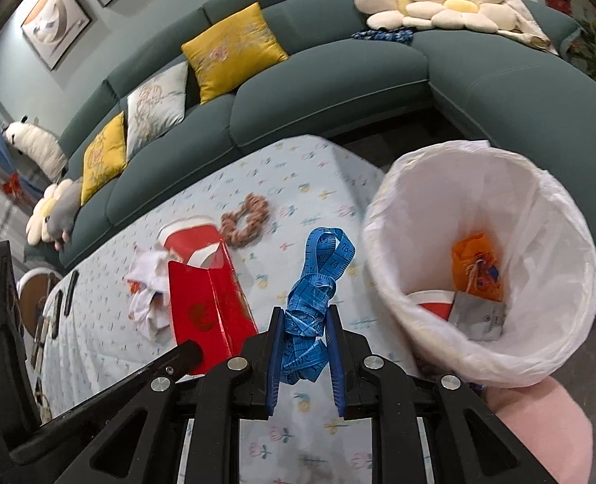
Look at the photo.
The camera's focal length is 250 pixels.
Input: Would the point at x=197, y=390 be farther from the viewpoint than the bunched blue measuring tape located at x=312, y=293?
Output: no
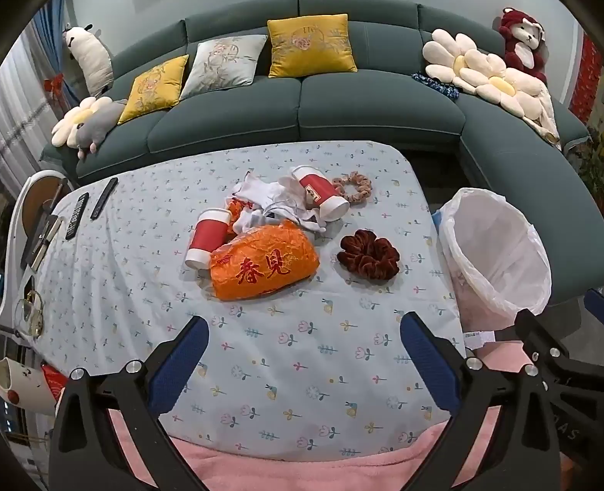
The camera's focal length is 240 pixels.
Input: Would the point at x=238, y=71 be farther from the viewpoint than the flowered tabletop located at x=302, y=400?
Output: yes
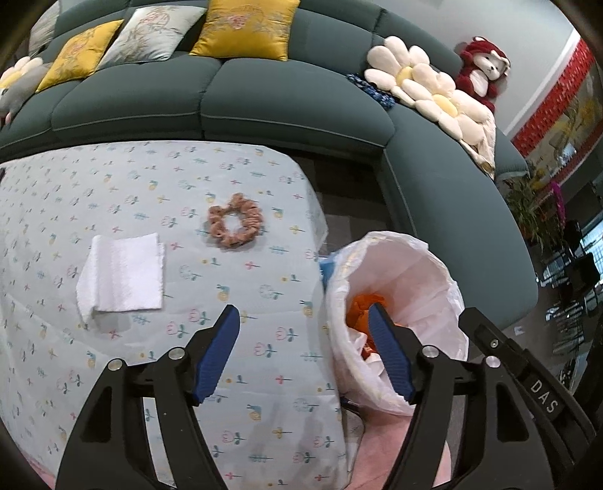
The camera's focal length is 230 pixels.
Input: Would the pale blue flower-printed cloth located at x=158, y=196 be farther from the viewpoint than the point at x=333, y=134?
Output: no
